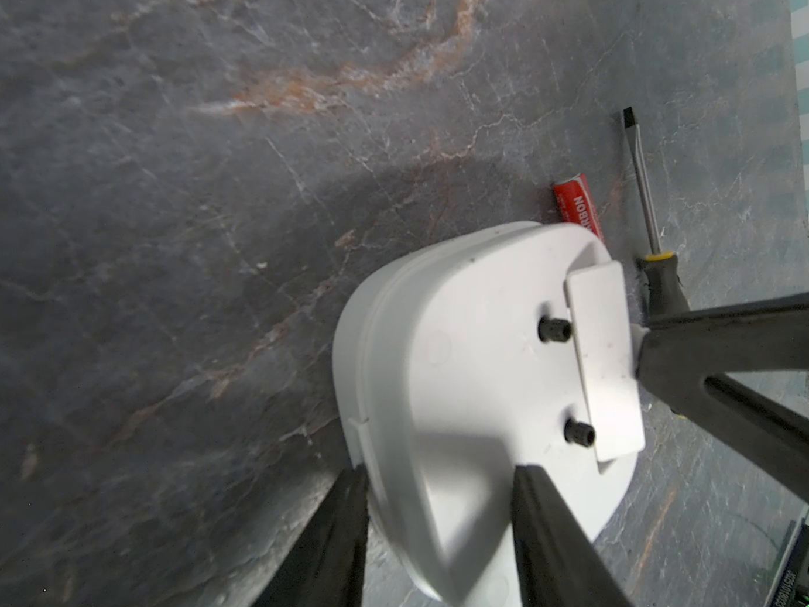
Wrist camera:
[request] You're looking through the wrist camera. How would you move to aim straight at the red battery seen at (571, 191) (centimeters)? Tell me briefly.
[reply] Go 5.8 cm right and 4.1 cm up.
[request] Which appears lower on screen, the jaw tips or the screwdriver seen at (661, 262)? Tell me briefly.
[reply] The jaw tips are lower in the photo.
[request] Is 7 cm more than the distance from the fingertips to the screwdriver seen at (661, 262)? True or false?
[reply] false
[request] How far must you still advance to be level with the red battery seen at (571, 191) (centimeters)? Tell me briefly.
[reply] The red battery seen at (571, 191): 10.0 cm.
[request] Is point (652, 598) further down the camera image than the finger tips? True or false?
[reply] True.
